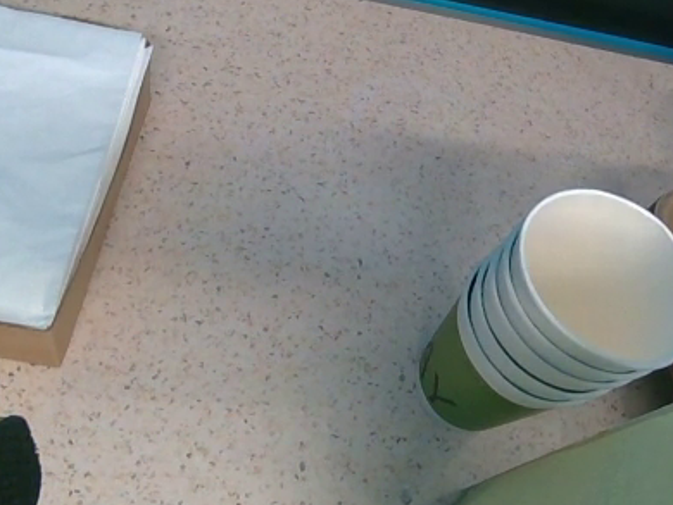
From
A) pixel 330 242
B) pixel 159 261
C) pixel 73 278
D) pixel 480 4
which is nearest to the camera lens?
pixel 73 278

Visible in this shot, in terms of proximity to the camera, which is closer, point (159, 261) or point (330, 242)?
point (159, 261)

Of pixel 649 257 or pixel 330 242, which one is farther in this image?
pixel 330 242

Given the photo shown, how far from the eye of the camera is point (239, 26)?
542 millimetres

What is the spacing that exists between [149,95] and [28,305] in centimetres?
20.2

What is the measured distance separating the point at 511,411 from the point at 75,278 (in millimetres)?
241

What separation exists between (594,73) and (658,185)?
0.423ft

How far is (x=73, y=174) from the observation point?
0.375 m

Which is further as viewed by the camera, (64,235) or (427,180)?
(427,180)

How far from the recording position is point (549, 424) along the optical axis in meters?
0.447

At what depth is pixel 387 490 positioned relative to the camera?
401mm

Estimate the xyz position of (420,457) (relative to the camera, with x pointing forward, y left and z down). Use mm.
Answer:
(414, -51, 124)

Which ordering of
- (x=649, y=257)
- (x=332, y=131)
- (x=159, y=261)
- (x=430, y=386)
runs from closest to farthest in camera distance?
1. (x=649, y=257)
2. (x=430, y=386)
3. (x=159, y=261)
4. (x=332, y=131)

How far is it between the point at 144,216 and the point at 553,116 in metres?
0.363

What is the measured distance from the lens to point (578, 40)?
657 mm

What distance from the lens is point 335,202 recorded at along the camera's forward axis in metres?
0.485

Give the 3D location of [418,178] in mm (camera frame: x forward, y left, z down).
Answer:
(515, -63, -57)

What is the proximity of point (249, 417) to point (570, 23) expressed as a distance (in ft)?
1.700

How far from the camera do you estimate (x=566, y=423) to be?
451 millimetres

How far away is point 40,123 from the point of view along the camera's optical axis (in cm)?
38.6

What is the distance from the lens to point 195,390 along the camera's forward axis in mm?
399

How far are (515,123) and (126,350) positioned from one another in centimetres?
36.6

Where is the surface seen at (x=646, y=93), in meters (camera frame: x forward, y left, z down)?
(0.636, -0.302, -0.154)
